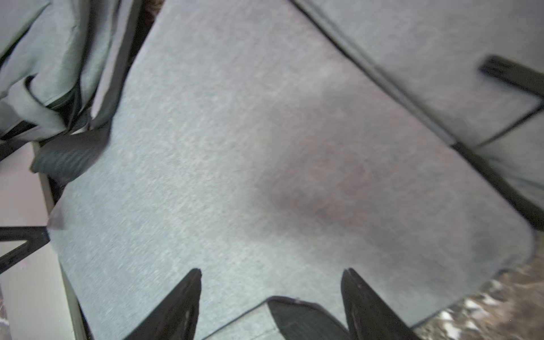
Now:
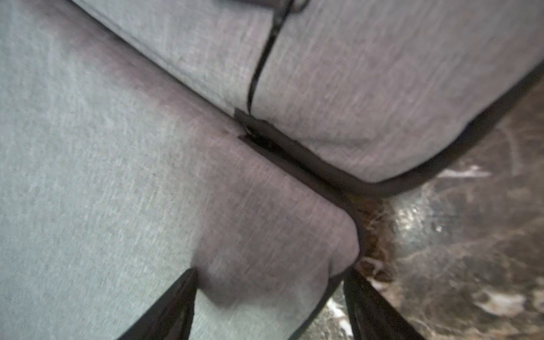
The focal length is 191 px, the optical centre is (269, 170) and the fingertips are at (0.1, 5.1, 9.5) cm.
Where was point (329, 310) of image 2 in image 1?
[440, 312]
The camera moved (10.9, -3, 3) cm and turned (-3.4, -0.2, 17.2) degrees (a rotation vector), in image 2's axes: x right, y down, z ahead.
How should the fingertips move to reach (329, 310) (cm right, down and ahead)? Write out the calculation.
Same point in image 1: (440, 312)
Lens distortion: small
Without the rotation = (440, 312) rotated by (3.4, 0.2, -17.2) degrees = (467, 241)
Shift in x = 467 - 329 = 138 px
Pixels from centre = 467 - 269 = 198 px
Depth = (focal length · move right - pixels from centre · move ahead) / shift = (191 · 10.9 - 198 · 3) / 138 = (2081.9 - 594) / 138 = 1487.9 / 138 = 10.8 cm
Right of the camera ≈ 3.4 cm
Down from the camera ≈ 7.4 cm
From the fingertips = (right, down, depth) - fingertips = (3.4, 7.4, 10.8) - (0.1, 5.1, 9.5) = (3.3, 2.3, 1.3) cm
Would the fingertips close on that exact spot? no
